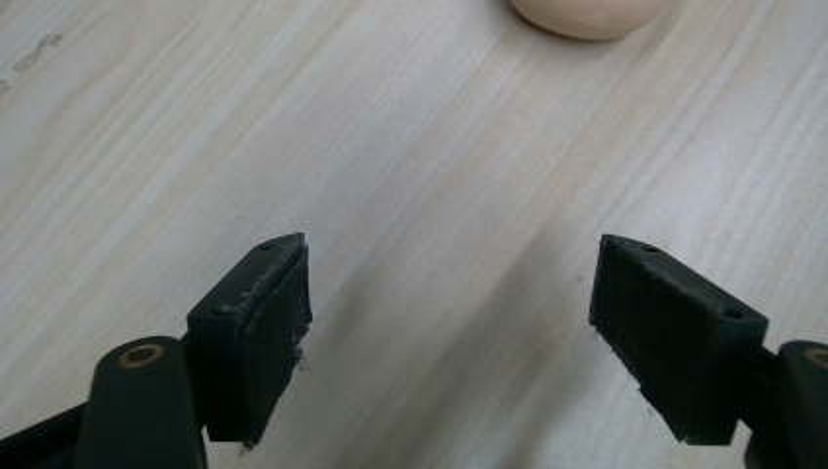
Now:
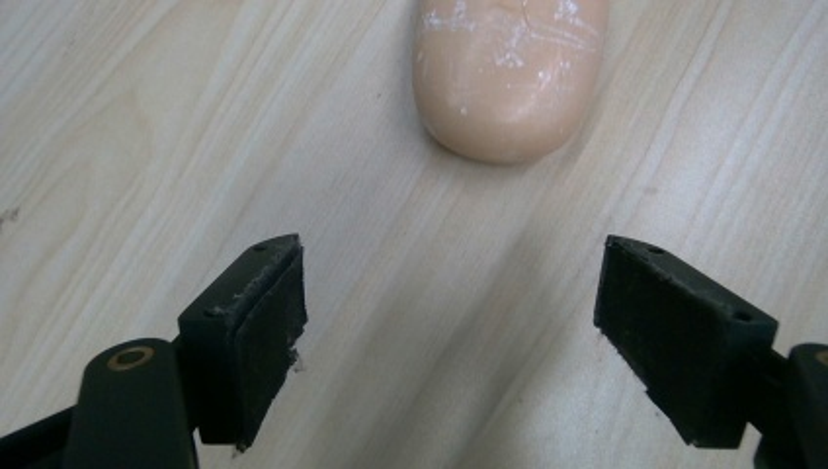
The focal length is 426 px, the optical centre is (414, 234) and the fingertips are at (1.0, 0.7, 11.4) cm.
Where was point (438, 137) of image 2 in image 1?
[519, 8]
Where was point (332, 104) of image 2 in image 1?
out of view
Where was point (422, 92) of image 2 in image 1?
out of view
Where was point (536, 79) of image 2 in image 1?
out of view
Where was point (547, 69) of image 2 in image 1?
out of view
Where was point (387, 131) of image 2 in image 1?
[462, 4]
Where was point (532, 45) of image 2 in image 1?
out of view
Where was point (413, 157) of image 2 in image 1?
[486, 30]
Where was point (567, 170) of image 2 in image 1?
[643, 62]
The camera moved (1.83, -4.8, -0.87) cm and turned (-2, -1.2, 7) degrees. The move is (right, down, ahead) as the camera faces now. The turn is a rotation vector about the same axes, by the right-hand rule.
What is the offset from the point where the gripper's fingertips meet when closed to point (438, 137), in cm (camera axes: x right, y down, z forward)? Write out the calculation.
Match in image 1: (519, 8)
Lens distortion: small
Without the rotation = (519, 8) rotated by (2, 1.2, -7) degrees = (501, -25)
Disparity in y = -25 − 137 = -162 px
Pixels from centre = -25 − 234 = -259 px
Depth = (focal length × move down − pixels from centre × move ahead) / disparity = (426 × (-4.8) − (-259) × (-0.87)) / (-162) = (-2044.8 − 225.33) / (-162) = -2270.13 / (-162) = 14.0 cm
Right of the camera = (x − centre x) × depth / focal length = (438 − 414) × 14.0 / 426 = 0.8 cm
Down from the camera = (y − centre y) × depth / focal length = (137 − 234) × 14.0 / 426 = -3.2 cm
Offset = (right, down, depth) − fingertips = (0.8, -3.2, 14.0) − (1.0, 0.7, 11.4) = (-0.2, -3.9, 2.6) cm
Would the fingertips close on that exact spot? no
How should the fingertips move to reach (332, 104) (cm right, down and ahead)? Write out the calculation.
Match in image 1: out of view, so can't triangulate
Depth by eye ≈ 14.9 cm
Right of the camera = (x − centre x) × depth / focal length = (332 − 414) × 14.9 / 426 = -2.9 cm
Down from the camera = (y − centre y) × depth / focal length = (104 − 234) × 14.9 / 426 = -4.5 cm
Offset = (right, down, depth) − fingertips = (-2.9, -4.5, 14.9) − (1.0, 0.7, 11.4) = (-3.9, -5.2, 3.5) cm
Would the fingertips close on that exact spot? no
